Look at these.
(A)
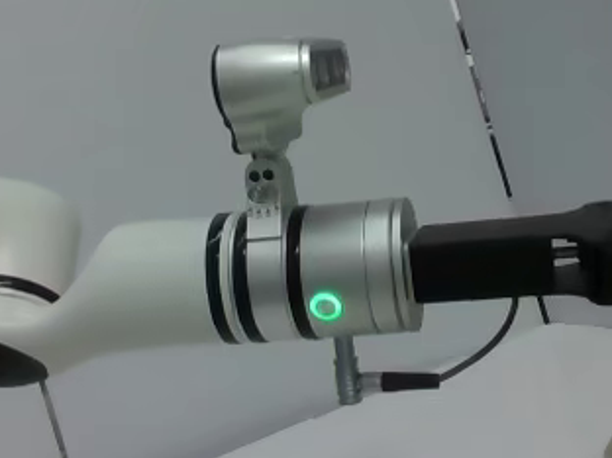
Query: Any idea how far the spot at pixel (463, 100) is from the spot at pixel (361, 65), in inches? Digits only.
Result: 3.7
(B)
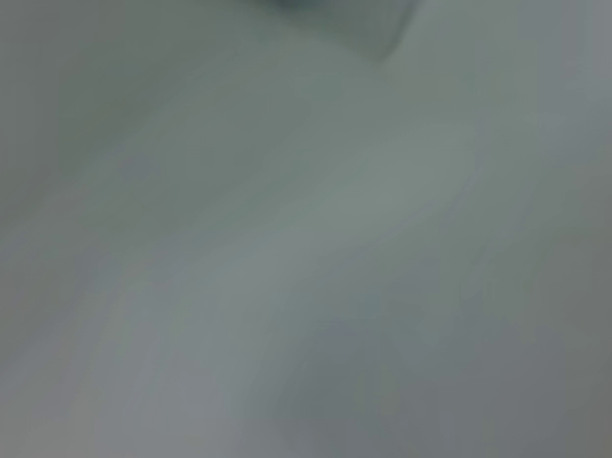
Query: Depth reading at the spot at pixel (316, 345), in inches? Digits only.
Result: 8.2
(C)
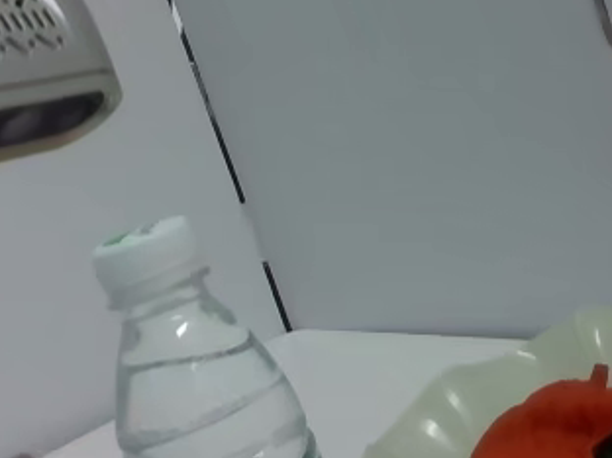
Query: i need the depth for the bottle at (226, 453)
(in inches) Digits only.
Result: 13.9
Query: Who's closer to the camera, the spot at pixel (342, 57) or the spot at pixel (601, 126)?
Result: spot at pixel (601, 126)
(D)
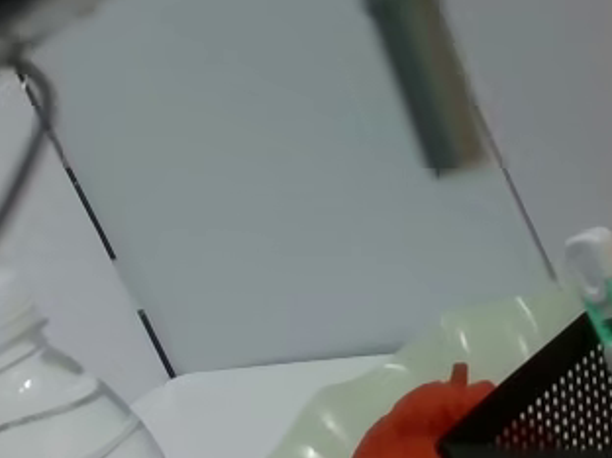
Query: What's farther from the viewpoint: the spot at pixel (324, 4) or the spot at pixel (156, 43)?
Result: spot at pixel (156, 43)
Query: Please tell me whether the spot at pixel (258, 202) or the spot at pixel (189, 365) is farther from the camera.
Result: spot at pixel (189, 365)
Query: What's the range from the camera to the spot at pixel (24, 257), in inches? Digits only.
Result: 34.5
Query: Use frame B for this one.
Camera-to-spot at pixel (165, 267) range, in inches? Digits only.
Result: 8.4
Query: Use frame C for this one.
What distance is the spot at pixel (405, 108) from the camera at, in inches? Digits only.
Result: 28.7
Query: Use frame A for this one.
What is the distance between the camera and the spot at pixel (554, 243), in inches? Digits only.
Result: 19.3
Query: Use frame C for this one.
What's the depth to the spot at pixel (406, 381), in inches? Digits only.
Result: 28.5
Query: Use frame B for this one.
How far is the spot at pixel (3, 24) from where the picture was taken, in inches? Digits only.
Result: 8.7
